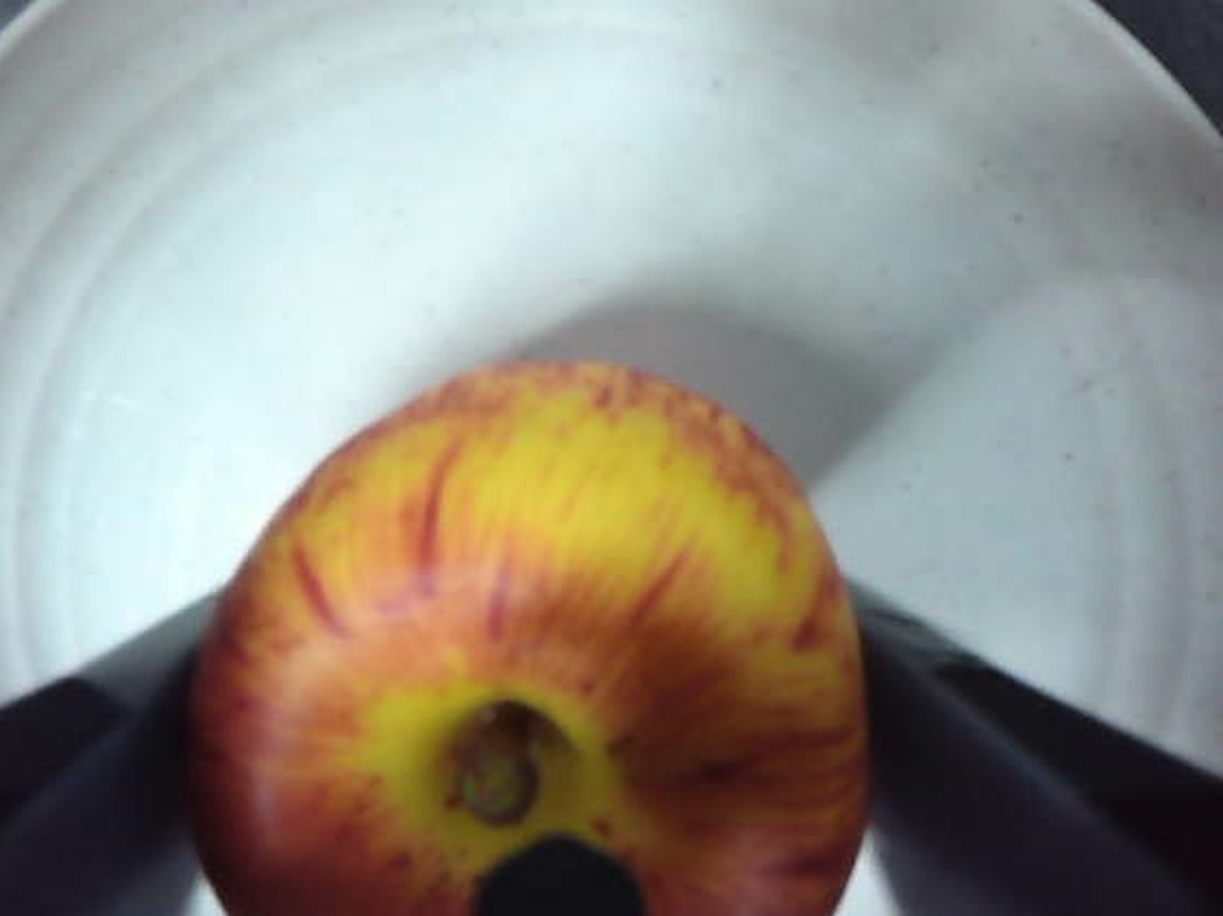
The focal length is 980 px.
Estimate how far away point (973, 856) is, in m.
0.092
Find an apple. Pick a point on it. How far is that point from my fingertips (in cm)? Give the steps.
Where the fingertips would meet: pixel (543, 586), depth ≈ 13.4 cm
Apple: pixel (549, 608), depth ≈ 8.2 cm
Ahead = object depth − fingertip depth = 8.2 − 13.4 = -5.2 cm
Right of the fingertips ≈ 0.1 cm
Down from the fingertips ≈ -0.8 cm
Distance = √(ahead² + right² + down²) = √((-5.2)² + 0.1² + (-0.8)²) = 5.3 cm
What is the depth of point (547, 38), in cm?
12.9
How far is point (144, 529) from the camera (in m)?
0.139
